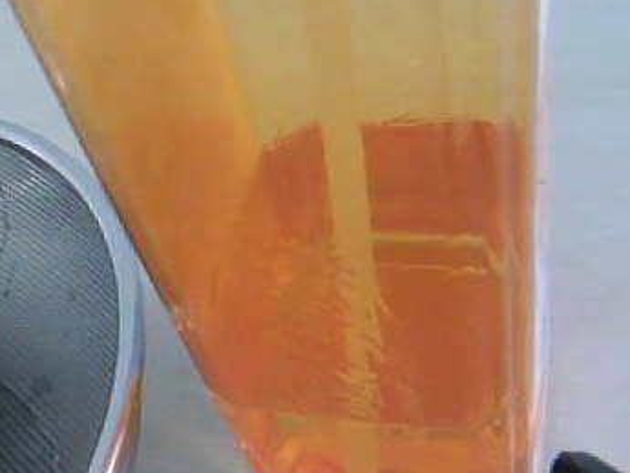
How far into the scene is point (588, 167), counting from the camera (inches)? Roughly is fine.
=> I'd estimate 13in.
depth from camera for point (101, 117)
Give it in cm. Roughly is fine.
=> Somewhere near 15cm.
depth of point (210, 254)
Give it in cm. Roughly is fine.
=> Its depth is about 17cm.
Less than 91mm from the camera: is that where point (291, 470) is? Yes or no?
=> No.
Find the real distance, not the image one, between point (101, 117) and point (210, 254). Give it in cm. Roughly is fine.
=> Estimated: 4cm.
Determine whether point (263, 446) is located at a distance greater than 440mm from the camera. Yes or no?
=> No.
